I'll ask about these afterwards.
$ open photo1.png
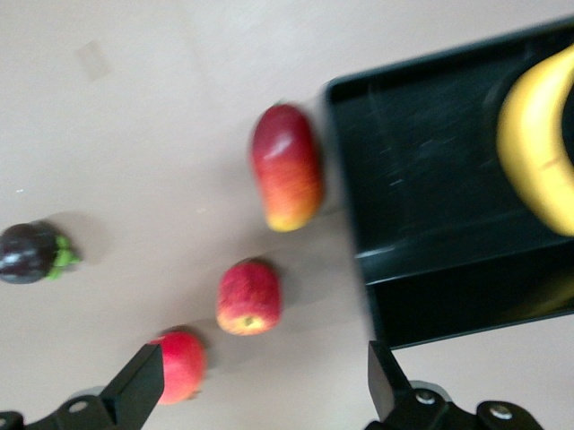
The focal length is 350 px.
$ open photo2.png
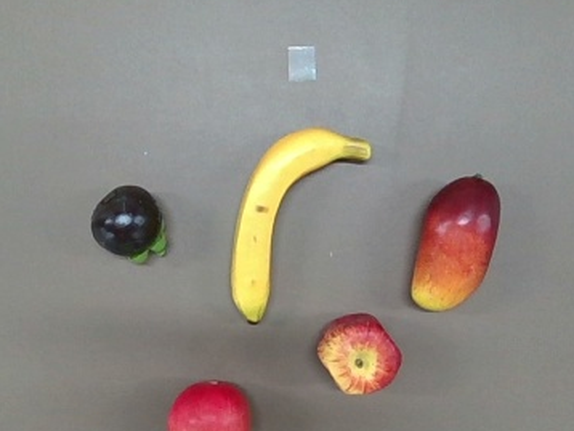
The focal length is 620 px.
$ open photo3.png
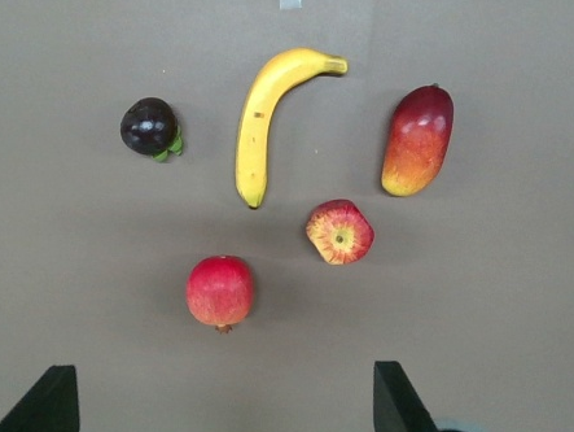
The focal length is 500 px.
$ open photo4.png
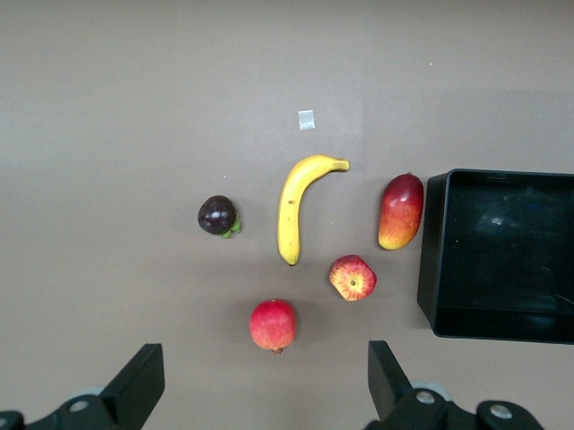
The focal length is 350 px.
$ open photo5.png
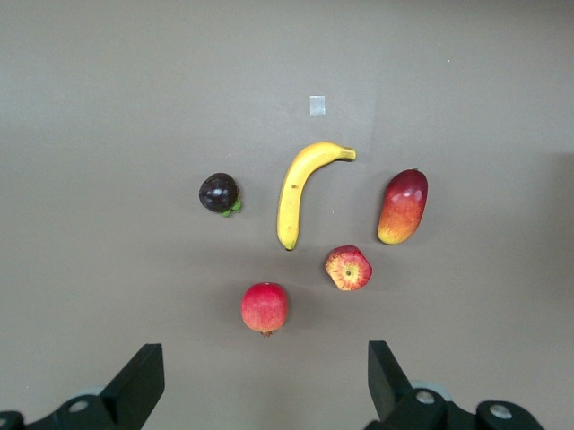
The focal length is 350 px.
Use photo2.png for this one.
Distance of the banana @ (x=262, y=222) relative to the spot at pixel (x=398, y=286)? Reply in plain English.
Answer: 14.4cm or so.
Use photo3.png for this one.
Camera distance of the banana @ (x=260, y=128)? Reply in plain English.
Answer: The camera is 53.1cm from the banana @ (x=260, y=128).
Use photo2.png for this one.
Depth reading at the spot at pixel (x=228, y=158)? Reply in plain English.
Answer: About 57.4cm.
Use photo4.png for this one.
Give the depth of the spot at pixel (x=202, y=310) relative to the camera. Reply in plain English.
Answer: Roughly 60.5cm from the viewpoint.
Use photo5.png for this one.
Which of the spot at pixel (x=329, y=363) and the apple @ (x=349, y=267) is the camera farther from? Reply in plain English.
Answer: The spot at pixel (x=329, y=363) is the farther one.
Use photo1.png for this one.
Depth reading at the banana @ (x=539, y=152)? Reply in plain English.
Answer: Maybe 31.7cm.
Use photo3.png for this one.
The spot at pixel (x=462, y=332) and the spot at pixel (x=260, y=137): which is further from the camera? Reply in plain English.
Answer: That's the spot at pixel (x=462, y=332).
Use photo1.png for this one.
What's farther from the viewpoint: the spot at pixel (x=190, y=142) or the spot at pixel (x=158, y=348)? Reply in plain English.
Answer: It would be the spot at pixel (x=190, y=142).
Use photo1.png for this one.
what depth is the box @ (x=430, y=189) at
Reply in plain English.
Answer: 36.5cm from the camera.
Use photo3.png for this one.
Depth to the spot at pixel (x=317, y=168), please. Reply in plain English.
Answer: Roughly 57.8cm from the viewpoint.
